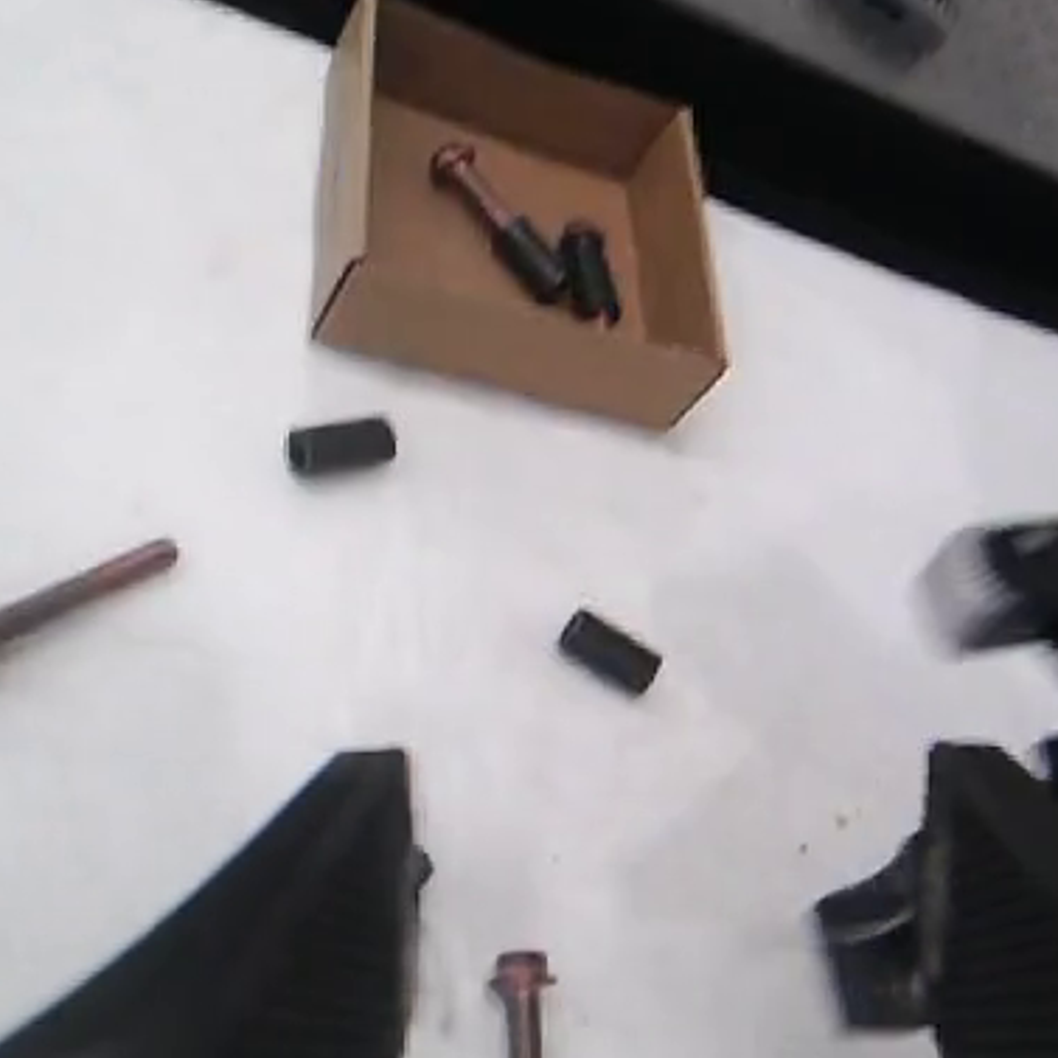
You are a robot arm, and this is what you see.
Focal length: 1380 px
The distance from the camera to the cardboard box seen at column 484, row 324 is 49 centimeters.
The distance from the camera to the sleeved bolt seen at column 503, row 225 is 56 centimeters.
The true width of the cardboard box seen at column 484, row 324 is 16 centimeters.
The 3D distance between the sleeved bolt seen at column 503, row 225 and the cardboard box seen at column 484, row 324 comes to 8 centimeters.
